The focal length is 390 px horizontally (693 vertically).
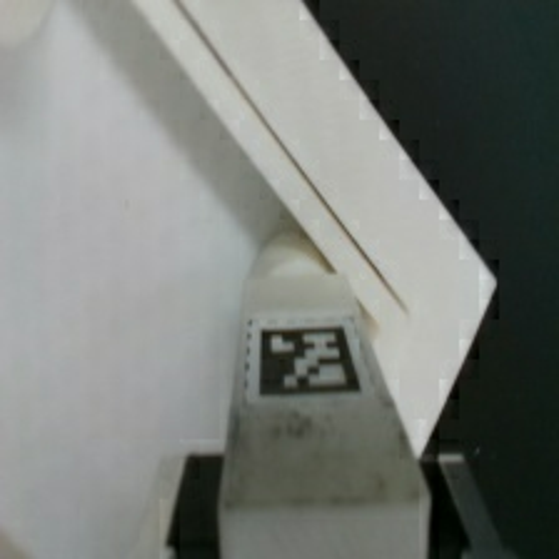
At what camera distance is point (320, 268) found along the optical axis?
126 mm

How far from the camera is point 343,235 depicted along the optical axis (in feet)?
0.398

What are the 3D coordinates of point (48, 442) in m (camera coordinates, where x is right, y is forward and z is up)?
(-0.089, 0.150, -0.036)

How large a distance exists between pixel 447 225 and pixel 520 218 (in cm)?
5.1

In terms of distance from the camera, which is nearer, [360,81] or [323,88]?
[323,88]

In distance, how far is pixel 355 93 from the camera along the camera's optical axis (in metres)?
0.116

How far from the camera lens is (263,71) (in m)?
0.114

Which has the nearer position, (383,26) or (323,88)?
(323,88)

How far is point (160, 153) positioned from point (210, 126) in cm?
1.8

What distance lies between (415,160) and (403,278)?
36mm

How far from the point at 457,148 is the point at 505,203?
23 millimetres

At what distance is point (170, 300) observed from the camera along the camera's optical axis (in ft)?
0.480

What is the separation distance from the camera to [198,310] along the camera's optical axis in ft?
0.483

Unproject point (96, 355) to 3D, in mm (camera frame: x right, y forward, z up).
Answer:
(-70, 147, -17)

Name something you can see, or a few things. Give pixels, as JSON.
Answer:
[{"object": "held leg", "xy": [313, 375]}]

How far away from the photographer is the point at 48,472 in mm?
152

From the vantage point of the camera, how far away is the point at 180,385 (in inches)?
5.93

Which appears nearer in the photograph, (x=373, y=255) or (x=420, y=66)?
(x=373, y=255)
